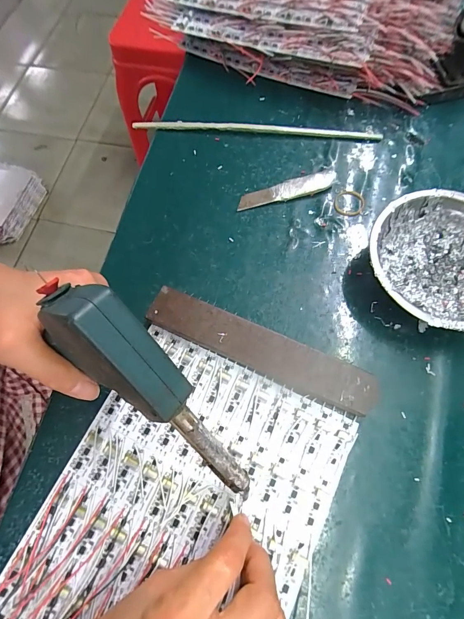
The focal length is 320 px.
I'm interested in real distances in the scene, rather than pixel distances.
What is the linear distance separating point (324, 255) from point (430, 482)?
0.207 metres

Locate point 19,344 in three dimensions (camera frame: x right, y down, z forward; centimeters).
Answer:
(-12.1, 2.0, 18.4)

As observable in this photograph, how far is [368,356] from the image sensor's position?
27.3cm

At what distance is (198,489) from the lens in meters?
0.244

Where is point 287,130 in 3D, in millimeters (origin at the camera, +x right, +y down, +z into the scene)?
(62, -198, 360)

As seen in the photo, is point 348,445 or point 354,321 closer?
point 348,445

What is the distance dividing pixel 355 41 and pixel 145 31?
0.615 m

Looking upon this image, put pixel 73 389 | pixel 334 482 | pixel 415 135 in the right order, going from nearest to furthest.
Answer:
pixel 73 389
pixel 334 482
pixel 415 135

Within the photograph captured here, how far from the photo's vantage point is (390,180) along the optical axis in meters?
0.329

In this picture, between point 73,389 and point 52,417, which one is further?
point 52,417

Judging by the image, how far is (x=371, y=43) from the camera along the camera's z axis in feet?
1.105

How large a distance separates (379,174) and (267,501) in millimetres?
331

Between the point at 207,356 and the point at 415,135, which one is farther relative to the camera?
the point at 415,135

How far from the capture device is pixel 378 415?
0.255 m

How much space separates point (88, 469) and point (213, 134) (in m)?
0.359

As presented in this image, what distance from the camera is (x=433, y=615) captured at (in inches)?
8.32

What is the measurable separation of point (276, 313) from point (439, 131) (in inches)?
10.91

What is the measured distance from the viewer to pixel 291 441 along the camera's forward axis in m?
0.252

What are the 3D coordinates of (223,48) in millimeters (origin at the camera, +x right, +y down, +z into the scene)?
(-10, -321, 405)

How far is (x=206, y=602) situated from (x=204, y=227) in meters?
0.288

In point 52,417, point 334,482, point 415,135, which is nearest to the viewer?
point 334,482

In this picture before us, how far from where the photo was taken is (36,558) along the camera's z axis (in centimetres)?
23.0

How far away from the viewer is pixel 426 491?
23.5cm
